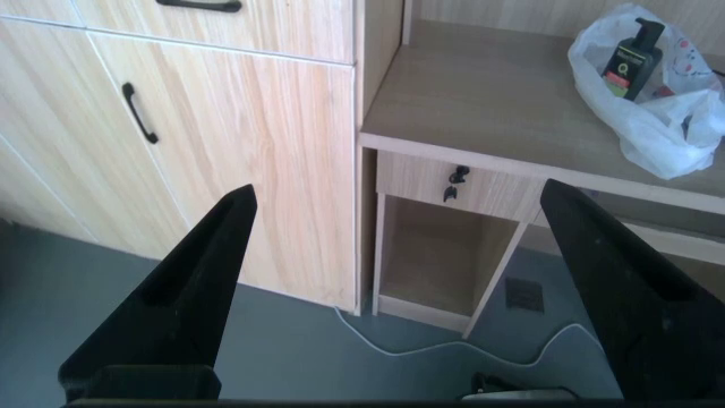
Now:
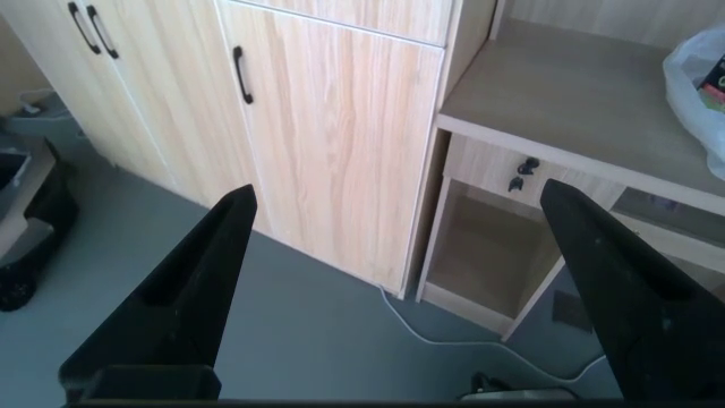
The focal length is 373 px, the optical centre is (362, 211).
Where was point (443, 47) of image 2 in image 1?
[352, 64]
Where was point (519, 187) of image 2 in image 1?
[454, 196]
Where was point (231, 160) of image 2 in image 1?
[148, 203]
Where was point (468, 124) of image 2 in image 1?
[392, 139]
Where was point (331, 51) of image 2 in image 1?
[233, 79]
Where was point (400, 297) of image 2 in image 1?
[356, 314]
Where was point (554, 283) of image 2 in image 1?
[504, 275]
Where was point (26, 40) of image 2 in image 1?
out of view
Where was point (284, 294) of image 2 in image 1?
[234, 334]
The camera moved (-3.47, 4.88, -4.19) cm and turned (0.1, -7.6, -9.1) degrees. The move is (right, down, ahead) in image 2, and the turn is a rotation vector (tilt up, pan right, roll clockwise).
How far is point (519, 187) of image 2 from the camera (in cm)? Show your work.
Match in image 1: (454, 196)
Lens distortion: small
Without the rotation = (454, 196) rotated by (-0.1, 7.6, 9.1) degrees = (510, 215)
Disparity in y = 215 - 187 = 28 px
Pixels from centre = 215 - 211 = 4 px
Depth = (focal length · move down - pixels from centre · move ahead) / disparity = (373 · 4.88 - 4 · (-4.19)) / 28 = (1820.24 - (-16.76)) / 28 = 1837 / 28 = 65.6 cm
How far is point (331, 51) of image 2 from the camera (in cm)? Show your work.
Match in image 1: (233, 79)
Lens distortion: small
Without the rotation = (233, 79) rotated by (-0.1, 7.6, 9.1) degrees = (307, 70)
Disparity in x = 307 - 331 = -24 px
Pixels from centre = 307 - 362 = -55 px
Depth = (focal length · move right - pixels from centre · move ahead) / disparity = (373 · (-3.47) - (-55) · (-4.19)) / (-24) = (-1294.31 - 230.45) / (-24) = -1524.76 / (-24) = 63.5 cm
